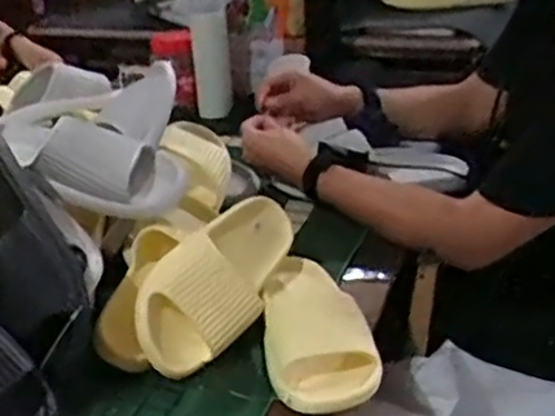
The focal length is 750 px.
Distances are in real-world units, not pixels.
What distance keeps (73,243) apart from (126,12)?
160.6 cm

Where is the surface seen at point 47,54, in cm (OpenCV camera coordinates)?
(-54.5, -36.0, 178.1)

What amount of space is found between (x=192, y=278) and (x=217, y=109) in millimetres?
919

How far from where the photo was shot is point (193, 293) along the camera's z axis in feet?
2.46

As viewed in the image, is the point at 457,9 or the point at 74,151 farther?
the point at 457,9

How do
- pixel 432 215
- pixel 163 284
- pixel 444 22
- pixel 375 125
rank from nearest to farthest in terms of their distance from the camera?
pixel 163 284 → pixel 432 215 → pixel 375 125 → pixel 444 22

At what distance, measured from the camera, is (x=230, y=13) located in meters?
1.52

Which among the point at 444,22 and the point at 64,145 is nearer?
the point at 64,145

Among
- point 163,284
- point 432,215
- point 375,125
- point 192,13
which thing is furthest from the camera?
point 192,13

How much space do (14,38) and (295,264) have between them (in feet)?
3.83

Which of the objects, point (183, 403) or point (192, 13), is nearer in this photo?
point (183, 403)

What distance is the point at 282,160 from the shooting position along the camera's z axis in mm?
1142

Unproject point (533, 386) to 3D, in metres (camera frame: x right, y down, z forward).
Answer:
(0.348, 0.246, 1.038)

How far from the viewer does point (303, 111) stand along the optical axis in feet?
4.07

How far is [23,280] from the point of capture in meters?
0.68

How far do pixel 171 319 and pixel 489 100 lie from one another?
87.5 cm

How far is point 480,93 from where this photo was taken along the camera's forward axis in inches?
54.46

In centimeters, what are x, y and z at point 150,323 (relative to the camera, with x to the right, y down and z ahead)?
(-12.6, 11.5, 73.5)

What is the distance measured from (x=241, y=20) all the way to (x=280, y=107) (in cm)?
43.3

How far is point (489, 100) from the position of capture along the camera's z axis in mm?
1406

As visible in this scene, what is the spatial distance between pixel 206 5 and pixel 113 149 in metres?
0.70

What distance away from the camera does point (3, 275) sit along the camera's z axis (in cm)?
68.6

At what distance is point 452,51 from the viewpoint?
155.8 centimetres
